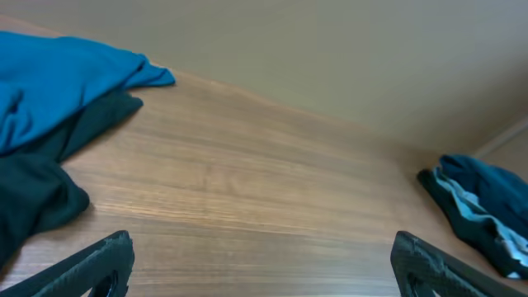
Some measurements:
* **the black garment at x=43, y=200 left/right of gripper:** left
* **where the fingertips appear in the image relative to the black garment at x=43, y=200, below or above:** below
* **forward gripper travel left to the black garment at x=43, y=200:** 11 cm
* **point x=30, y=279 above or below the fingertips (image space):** below
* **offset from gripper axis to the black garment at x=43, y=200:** left by 19 cm and down by 7 cm
